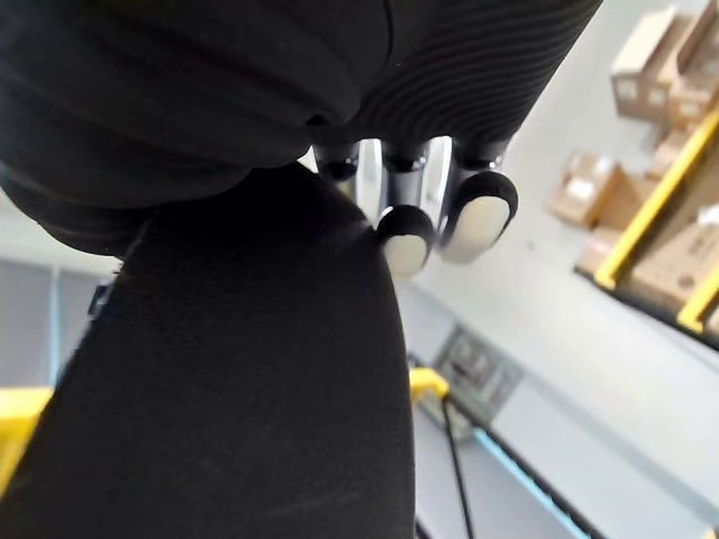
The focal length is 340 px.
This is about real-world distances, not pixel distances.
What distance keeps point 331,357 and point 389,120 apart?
0.05 meters

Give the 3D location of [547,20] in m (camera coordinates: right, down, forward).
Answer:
(0.036, -0.049, 0.063)

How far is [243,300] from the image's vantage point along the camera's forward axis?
65mm

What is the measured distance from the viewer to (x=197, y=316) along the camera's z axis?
61 millimetres

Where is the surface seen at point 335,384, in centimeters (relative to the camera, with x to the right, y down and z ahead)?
(-0.3, 1.9, 6.4)

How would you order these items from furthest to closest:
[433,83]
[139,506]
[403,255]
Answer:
1. [403,255]
2. [433,83]
3. [139,506]

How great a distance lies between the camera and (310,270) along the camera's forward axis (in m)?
0.08

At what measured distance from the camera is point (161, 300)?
0.06m

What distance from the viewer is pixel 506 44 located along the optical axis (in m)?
0.06

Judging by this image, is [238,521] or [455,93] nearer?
[238,521]

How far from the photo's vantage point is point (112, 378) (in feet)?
0.17

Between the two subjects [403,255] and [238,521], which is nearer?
[238,521]

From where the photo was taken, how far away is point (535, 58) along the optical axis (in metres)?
0.07

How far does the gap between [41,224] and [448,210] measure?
99mm

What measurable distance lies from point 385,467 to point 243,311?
0.04 meters

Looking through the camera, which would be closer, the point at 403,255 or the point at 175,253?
the point at 175,253

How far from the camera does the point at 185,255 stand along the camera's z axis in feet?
0.22

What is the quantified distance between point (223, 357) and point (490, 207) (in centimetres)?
8.4

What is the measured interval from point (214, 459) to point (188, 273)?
3.3 cm

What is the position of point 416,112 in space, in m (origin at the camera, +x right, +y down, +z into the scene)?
(0.014, -0.037, 0.074)

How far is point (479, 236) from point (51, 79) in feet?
0.34

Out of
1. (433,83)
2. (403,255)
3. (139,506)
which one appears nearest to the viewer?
(139,506)

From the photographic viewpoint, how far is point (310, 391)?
0.202ft
